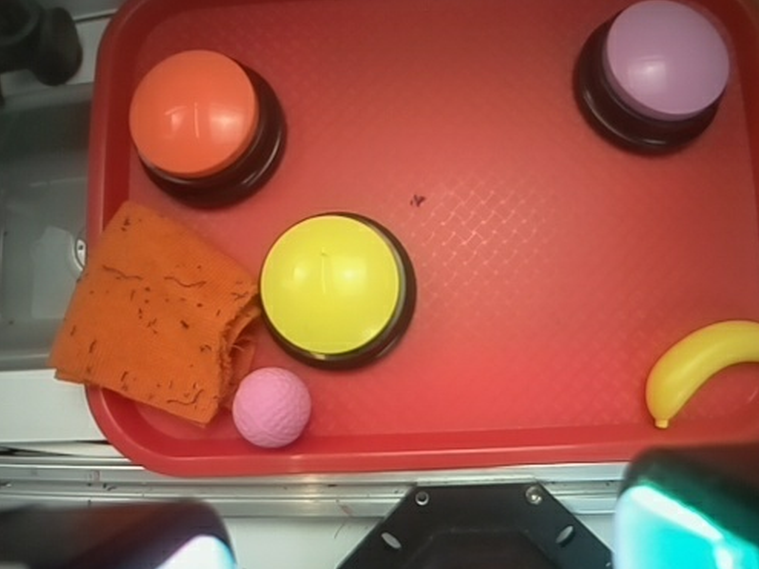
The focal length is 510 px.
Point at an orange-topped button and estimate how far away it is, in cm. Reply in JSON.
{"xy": [200, 118], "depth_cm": 25.5}
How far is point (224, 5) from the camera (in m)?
0.296
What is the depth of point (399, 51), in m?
0.295
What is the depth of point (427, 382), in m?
0.284
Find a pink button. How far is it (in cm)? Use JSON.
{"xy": [658, 71], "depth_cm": 25.8}
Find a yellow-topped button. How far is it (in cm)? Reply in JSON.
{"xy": [338, 287], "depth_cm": 25.1}
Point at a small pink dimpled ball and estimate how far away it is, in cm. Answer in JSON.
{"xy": [273, 405], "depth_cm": 25.2}
